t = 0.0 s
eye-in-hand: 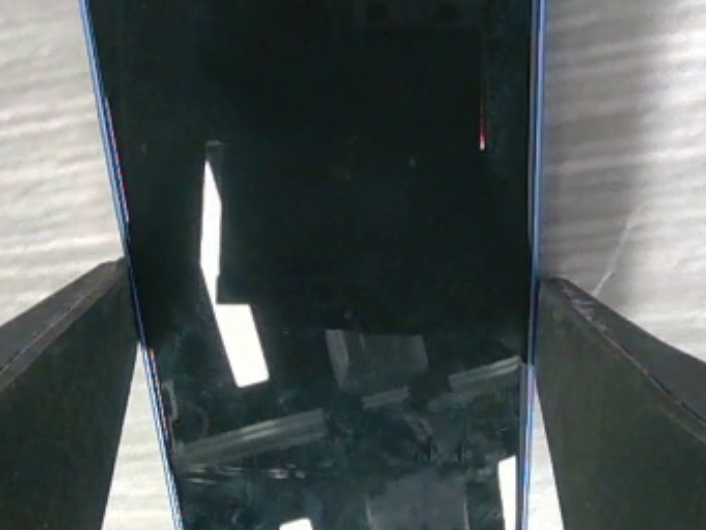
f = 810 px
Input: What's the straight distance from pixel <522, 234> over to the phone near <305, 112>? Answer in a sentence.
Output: As the crow flies, pixel <522, 234> to the phone near <305, 112> is 0.041m.
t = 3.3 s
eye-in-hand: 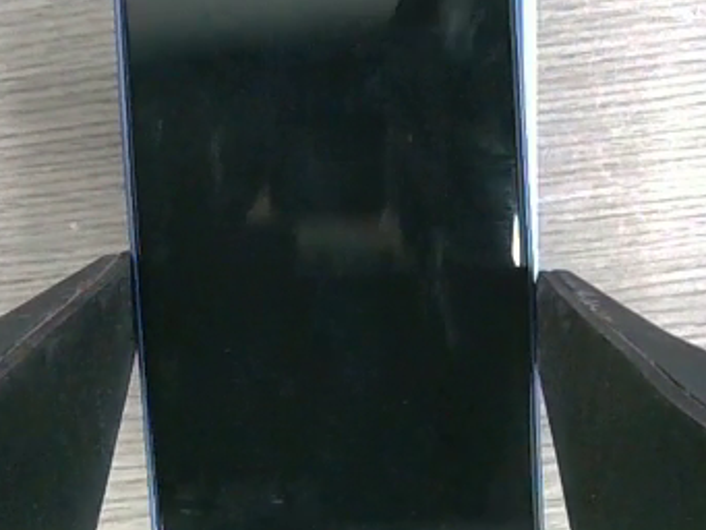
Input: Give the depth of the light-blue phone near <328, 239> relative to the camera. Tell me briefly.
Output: The light-blue phone near <328, 239> is at a depth of 0.147m.
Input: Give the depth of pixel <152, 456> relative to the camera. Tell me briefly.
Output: Along the camera's viewing axis, pixel <152, 456> is 0.154m out.
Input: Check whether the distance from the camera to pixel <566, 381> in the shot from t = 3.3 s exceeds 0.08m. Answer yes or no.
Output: Yes.
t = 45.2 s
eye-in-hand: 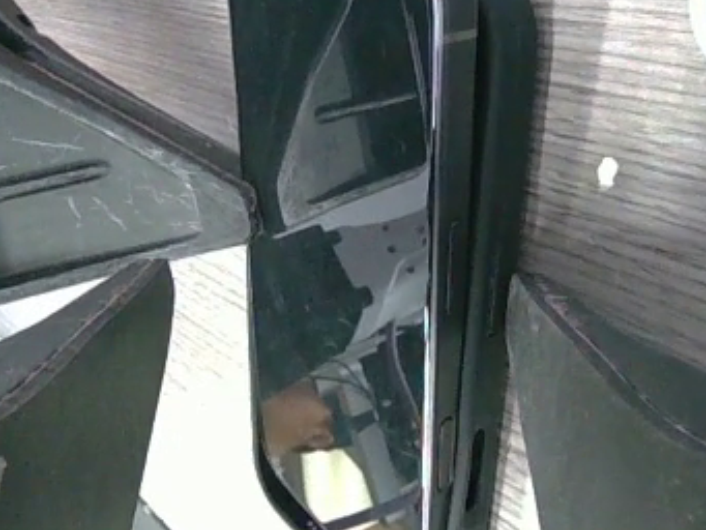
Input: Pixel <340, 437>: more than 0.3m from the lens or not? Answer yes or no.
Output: No.
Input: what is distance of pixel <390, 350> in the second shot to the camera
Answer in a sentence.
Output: The estimated depth of pixel <390, 350> in the second shot from the camera is 0.151m.
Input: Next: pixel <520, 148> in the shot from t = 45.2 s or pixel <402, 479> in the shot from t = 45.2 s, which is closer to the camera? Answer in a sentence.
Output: Looking at pixel <520, 148> in the shot from t = 45.2 s and pixel <402, 479> in the shot from t = 45.2 s, the camera sits closer to pixel <520, 148> in the shot from t = 45.2 s.
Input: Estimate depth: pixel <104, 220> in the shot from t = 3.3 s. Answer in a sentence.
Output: The distance between the lens and pixel <104, 220> in the shot from t = 3.3 s is 0.169m.
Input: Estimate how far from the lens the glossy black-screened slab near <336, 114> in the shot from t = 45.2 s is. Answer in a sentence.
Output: The image puts the glossy black-screened slab near <336, 114> in the shot from t = 45.2 s at a depth of 0.149m.
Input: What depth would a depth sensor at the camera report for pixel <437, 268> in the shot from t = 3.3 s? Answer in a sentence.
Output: The camera sees pixel <437, 268> in the shot from t = 3.3 s at a depth of 0.149m.
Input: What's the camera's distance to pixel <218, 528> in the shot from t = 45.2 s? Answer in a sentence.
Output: Pixel <218, 528> in the shot from t = 45.2 s is at a depth of 0.290m.
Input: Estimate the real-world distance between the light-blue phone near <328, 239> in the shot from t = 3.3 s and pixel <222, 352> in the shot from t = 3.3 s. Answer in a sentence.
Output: The distance from the light-blue phone near <328, 239> in the shot from t = 3.3 s to pixel <222, 352> in the shot from t = 3.3 s is 0.028m.
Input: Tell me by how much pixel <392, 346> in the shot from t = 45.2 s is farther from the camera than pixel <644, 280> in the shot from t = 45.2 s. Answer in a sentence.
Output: Seen from the camera, pixel <392, 346> in the shot from t = 45.2 s lies further off than pixel <644, 280> in the shot from t = 45.2 s by about 0.024m.
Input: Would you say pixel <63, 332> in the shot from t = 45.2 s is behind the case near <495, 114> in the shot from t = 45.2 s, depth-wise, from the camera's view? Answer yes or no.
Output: No.
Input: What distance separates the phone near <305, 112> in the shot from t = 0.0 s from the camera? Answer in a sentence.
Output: Relative to the camera, the phone near <305, 112> in the shot from t = 0.0 s sits at a depth of 0.129m.
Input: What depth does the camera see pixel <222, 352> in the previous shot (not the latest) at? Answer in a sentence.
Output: From the look of it, pixel <222, 352> in the previous shot (not the latest) is 0.150m from the camera.
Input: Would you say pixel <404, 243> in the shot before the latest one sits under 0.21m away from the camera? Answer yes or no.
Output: Yes.
